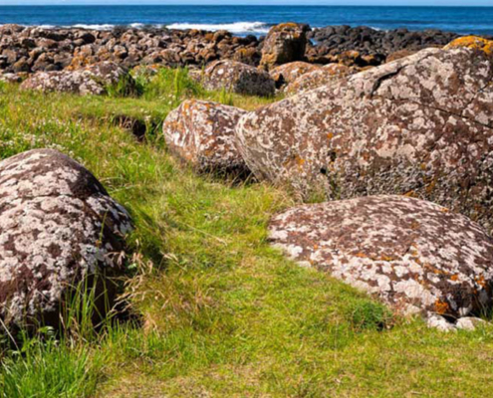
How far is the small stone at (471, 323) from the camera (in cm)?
491.4
